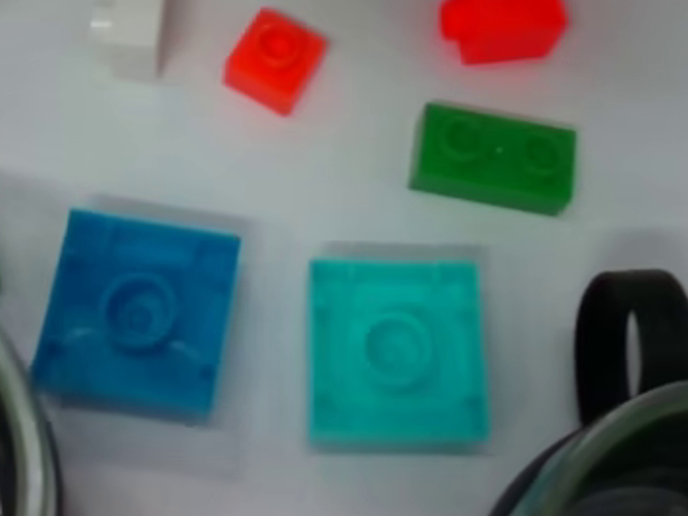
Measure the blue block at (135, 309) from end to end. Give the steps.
True span ≈ 3.3 cm
Opposite edges: (119, 407), (150, 225)
Span in pixels = √((150 - 119)² + (407 - 225)²) = 185 px
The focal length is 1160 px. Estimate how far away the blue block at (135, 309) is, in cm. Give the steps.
Depth = focal length × true span / span in pixels = 1160 × 3.3 / 185 = 20.7 cm
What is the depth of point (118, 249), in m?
0.21
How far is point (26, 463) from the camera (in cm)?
17.0
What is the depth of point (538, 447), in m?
0.22
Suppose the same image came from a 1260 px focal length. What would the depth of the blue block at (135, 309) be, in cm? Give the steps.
Depth = focal length × true span / span in pixels = 1260 × 3.3 / 185 = 22.5 cm
